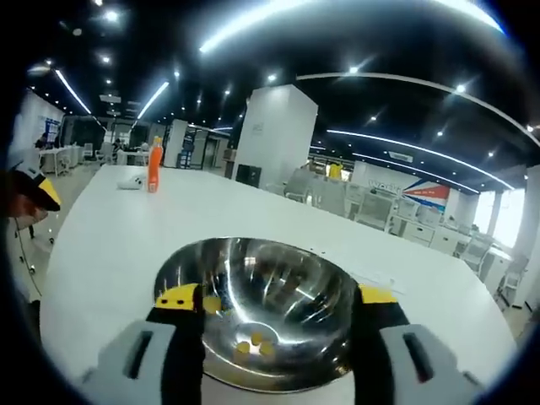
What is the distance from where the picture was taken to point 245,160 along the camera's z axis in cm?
328.0

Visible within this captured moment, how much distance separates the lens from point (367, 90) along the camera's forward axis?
2.513 m

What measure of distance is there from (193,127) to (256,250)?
7555 millimetres

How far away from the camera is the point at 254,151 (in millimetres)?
3161

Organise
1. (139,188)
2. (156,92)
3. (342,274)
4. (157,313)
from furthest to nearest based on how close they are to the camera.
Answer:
(156,92) → (139,188) → (342,274) → (157,313)

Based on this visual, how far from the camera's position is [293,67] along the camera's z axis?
2418 millimetres

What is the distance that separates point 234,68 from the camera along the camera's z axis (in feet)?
8.773

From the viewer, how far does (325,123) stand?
4.628 metres

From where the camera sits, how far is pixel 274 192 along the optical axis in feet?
9.471

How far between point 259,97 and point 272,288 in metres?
3.728

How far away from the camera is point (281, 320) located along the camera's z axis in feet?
0.583

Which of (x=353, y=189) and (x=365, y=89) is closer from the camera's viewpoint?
(x=353, y=189)

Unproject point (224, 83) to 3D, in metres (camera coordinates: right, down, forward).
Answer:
(-1.241, -2.781, 3.292)

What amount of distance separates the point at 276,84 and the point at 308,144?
4.729 ft

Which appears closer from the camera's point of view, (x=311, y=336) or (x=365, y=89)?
(x=311, y=336)

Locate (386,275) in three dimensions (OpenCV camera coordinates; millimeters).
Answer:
(294, 192, 388)

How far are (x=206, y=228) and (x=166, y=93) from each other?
5.496 m

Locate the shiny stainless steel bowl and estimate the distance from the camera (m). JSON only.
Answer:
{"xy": [294, 278], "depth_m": 0.212}
